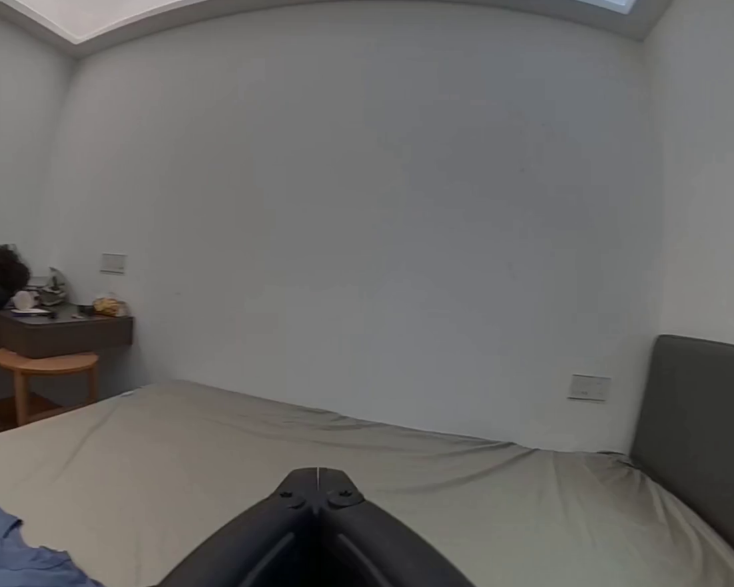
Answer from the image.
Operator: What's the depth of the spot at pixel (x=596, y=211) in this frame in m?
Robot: 1.32
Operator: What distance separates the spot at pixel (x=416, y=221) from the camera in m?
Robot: 1.41
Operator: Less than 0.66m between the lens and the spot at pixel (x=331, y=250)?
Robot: No
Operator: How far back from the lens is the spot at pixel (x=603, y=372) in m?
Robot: 1.30
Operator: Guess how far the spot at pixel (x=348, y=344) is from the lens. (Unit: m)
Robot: 1.44
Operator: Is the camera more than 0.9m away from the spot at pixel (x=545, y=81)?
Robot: Yes
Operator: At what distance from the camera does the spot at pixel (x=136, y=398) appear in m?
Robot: 1.19
